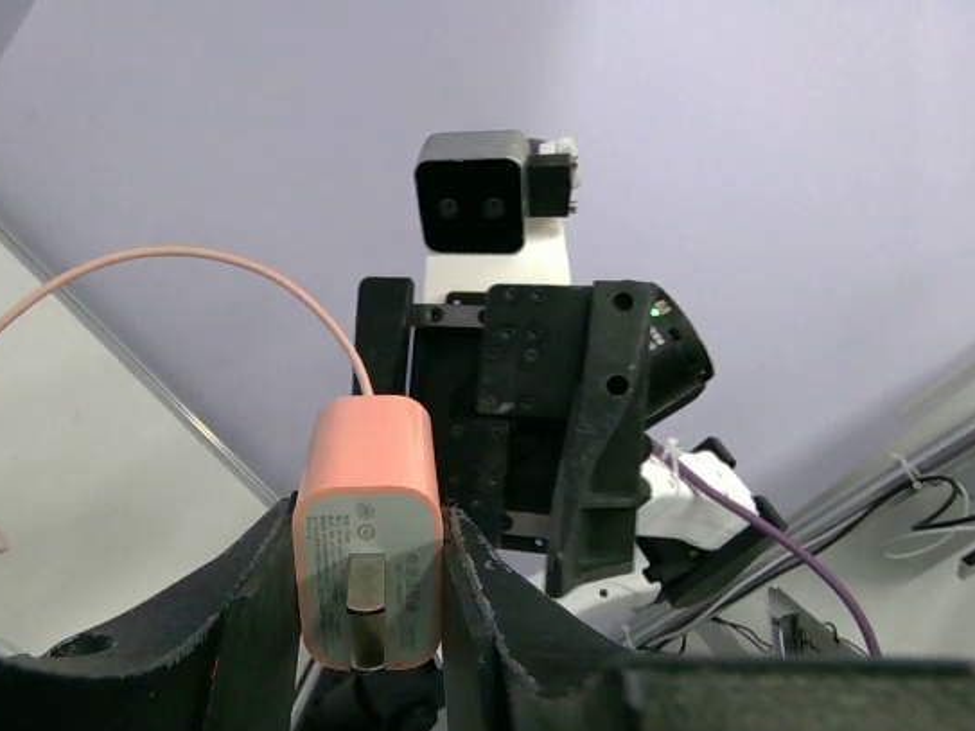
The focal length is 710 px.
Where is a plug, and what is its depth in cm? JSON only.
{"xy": [367, 510], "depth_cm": 13.7}
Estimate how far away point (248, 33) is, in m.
0.739
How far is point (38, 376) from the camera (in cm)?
69.0
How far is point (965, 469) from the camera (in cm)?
73.3
